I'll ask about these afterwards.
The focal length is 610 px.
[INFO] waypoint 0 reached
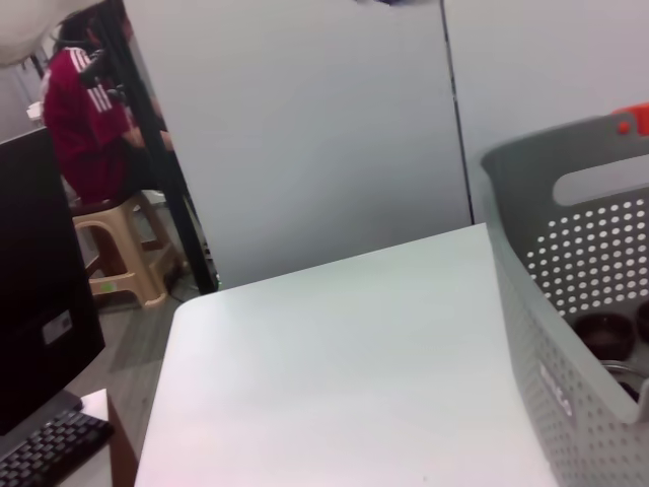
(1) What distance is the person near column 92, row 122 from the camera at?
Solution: Around 2113 mm
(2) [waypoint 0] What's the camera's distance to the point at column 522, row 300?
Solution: Around 351 mm
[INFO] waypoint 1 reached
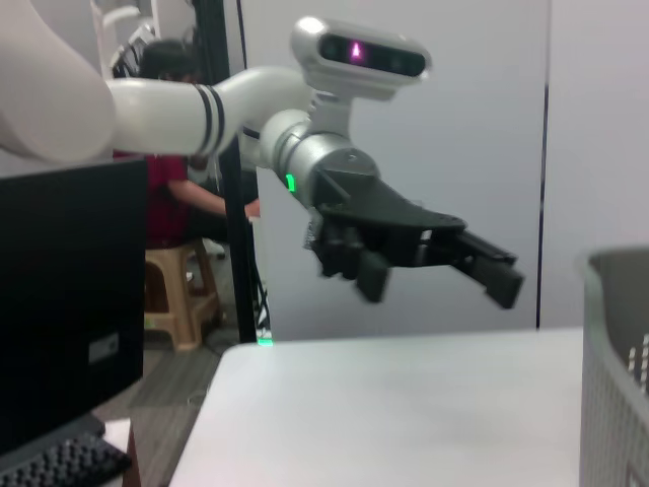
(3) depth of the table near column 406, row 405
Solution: Around 609 mm
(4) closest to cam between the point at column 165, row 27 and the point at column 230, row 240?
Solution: The point at column 230, row 240
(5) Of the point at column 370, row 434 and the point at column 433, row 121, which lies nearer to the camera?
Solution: The point at column 370, row 434
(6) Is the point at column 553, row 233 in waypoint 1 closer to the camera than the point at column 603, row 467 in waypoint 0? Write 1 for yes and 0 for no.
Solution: 0
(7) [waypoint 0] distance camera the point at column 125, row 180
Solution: Around 2379 mm
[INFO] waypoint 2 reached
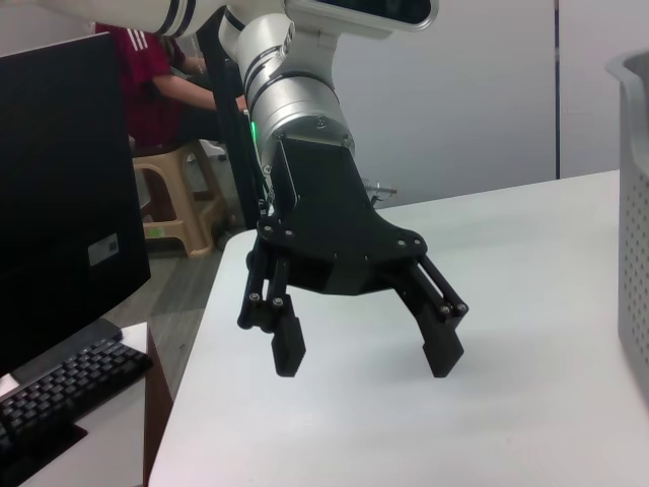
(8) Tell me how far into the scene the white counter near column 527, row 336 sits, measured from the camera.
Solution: Around 456 mm
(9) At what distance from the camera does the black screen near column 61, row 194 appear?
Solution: Around 731 mm
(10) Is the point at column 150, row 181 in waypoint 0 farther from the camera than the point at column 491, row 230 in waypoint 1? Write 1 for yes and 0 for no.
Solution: 1
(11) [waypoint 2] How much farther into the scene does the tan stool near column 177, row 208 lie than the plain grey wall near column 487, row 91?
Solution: Around 1580 mm
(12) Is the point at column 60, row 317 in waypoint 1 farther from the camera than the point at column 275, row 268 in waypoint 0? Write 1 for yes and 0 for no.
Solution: 0
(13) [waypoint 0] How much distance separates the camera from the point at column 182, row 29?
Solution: Around 745 mm
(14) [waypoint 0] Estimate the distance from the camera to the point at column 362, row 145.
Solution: Around 843 mm
